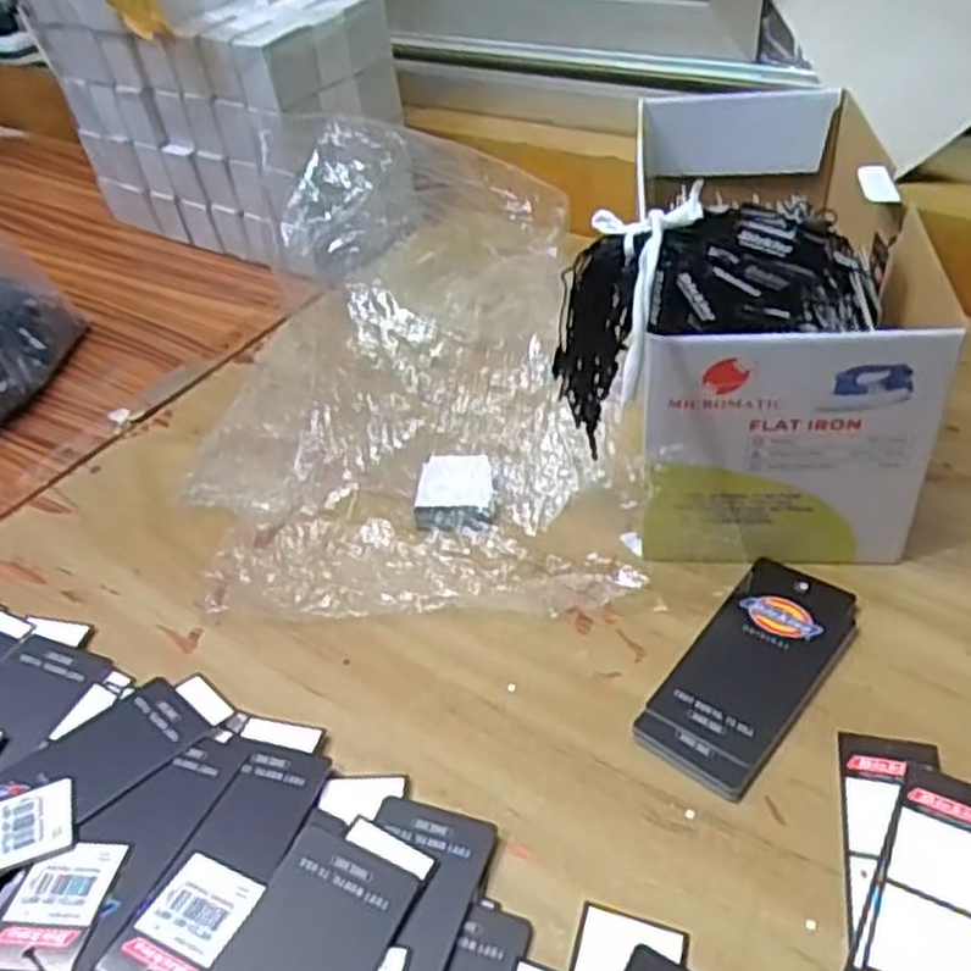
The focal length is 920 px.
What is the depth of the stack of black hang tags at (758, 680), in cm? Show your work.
Edge pixels: (818, 578), (682, 771)
Actual size ~ 10.4 cm
Size in the image = sqrt((818 - 682)**2 + (771 - 578)**2) = 236 px
Depth = focal length * actual size / size in the image = 920 * 10.4 / 236 = 40.5 cm
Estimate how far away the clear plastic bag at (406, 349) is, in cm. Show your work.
Edge pixels: (384, 122), (384, 616)
Actual size ~ 29.1 cm
Size in the image = 616 - 122 = 494 px
Depth = focal length * actual size / size in the image = 920 * 29.1 / 494 = 54.2 cm
